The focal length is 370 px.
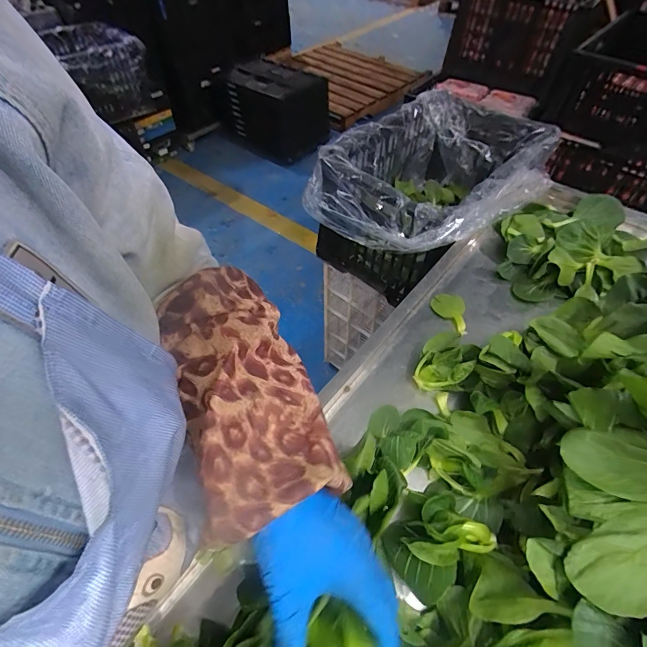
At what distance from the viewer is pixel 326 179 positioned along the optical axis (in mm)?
790

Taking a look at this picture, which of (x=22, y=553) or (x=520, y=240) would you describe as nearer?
(x=22, y=553)

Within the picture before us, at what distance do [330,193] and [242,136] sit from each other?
1798mm

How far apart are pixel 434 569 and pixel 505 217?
23.16 inches

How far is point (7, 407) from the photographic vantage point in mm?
153

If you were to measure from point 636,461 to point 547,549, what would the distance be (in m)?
0.110

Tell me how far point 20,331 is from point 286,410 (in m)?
0.171

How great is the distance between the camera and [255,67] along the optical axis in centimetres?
204.4

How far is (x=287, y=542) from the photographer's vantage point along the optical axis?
0.232 meters

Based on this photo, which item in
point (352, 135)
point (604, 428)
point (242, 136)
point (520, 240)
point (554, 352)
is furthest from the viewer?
point (242, 136)

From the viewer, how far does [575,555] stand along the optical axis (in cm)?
28.9

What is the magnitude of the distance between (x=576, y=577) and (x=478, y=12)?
67.58 inches

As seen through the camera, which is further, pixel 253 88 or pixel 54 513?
pixel 253 88

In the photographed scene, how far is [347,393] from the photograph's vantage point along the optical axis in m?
0.493

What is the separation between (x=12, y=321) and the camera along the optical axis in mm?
149

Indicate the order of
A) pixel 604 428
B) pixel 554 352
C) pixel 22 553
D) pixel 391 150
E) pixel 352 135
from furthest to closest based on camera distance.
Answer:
pixel 391 150, pixel 352 135, pixel 554 352, pixel 604 428, pixel 22 553

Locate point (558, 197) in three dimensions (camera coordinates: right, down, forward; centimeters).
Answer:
(47.9, -25.7, 76.2)

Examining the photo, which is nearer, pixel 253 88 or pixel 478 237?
pixel 478 237

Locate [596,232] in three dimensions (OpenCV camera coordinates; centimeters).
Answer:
(46.3, -15.4, 63.3)

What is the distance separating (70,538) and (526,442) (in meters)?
0.428

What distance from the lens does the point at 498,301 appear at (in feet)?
1.957

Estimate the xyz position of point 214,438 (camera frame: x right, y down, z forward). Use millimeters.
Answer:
(-72, 75, 245)

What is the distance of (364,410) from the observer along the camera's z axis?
47.8 centimetres
